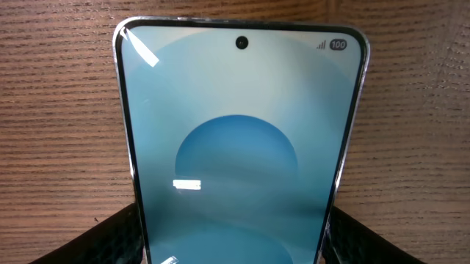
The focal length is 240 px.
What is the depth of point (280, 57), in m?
0.067
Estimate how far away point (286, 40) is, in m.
0.066
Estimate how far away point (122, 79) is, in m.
0.068
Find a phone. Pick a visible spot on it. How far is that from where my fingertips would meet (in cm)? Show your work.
Where the fingertips would meet: at (233, 216), depth ≈ 9.5 cm
Phone: at (240, 88), depth ≈ 7.0 cm
Ahead = object depth - fingertip depth = 7.0 - 9.5 = -2.5 cm
Right of the fingertips ≈ 0.2 cm
Down from the fingertips ≈ -4.7 cm
Distance = √(ahead² + right² + down²) = √((-2.5)² + 0.2² + (-4.7)²) = 5.3 cm
